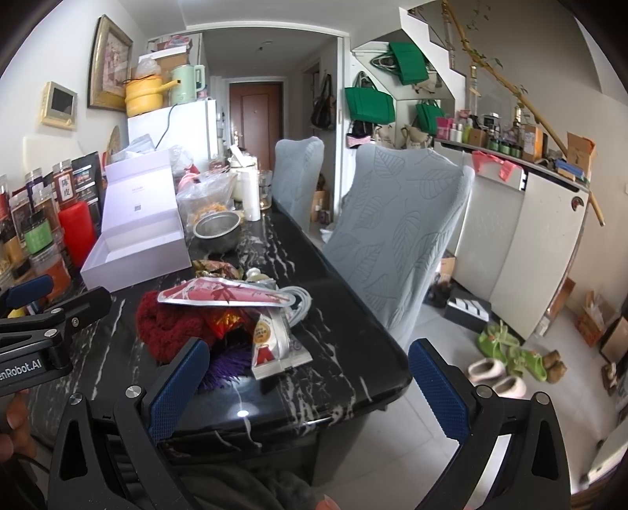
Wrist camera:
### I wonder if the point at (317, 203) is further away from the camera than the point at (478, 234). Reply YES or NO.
YES.

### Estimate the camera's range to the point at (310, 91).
2.72 m.

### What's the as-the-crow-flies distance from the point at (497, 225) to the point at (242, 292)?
1.46 m.

